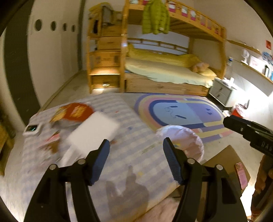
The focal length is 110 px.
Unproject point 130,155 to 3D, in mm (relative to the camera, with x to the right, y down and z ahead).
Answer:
(-13, 98, 248)

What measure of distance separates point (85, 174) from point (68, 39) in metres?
2.257

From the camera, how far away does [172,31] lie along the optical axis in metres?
1.993

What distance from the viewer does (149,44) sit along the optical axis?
220.6 cm

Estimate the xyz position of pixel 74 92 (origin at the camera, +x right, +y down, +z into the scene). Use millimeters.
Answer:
(-939, -355, 1387)

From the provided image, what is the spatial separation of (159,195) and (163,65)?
188.2cm

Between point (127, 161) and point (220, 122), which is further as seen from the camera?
point (220, 122)

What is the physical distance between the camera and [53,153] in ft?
0.689

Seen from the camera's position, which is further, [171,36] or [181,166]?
[171,36]

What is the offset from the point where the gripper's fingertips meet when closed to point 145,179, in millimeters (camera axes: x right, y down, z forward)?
(20, 105, 69)

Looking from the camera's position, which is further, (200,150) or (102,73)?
(102,73)

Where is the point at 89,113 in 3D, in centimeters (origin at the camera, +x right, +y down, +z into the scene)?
(-13.5, -0.5, 28.5)

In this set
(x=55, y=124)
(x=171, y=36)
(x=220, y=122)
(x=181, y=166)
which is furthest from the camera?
(x=171, y=36)

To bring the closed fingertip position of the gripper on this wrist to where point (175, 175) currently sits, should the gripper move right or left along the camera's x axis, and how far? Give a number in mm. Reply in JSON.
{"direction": "right", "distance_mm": 33}

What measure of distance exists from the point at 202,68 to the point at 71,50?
2.662 meters

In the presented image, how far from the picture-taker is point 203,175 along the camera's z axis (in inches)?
2.29

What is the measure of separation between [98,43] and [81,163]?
2.067 metres

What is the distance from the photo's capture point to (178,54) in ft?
7.910

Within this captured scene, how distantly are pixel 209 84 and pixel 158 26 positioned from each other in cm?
124.6

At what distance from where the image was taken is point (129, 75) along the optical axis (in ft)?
4.206

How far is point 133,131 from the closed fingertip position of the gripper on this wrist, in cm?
18.3

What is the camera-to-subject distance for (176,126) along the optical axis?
0.569m

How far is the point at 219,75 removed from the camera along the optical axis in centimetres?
151.5

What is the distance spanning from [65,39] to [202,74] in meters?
2.650

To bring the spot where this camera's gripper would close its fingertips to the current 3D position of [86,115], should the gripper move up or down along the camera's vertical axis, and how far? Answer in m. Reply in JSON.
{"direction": "up", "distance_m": 0.036}

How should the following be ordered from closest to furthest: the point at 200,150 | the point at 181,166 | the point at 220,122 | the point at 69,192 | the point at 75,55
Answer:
the point at 181,166, the point at 69,192, the point at 200,150, the point at 220,122, the point at 75,55

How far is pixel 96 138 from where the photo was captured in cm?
18.8
